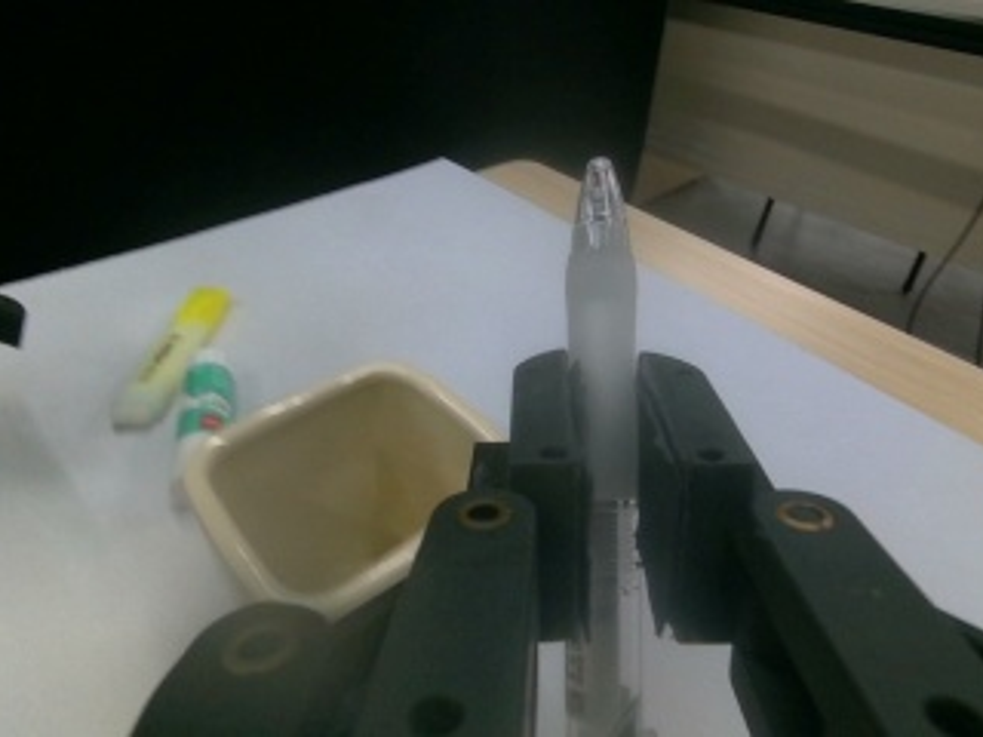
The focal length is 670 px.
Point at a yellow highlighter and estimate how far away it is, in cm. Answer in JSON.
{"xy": [142, 403], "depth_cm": 35.4}
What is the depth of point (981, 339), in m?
1.487
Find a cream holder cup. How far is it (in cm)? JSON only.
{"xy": [321, 483], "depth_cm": 23.9}
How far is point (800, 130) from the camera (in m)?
1.520
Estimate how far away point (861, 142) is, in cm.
142.5
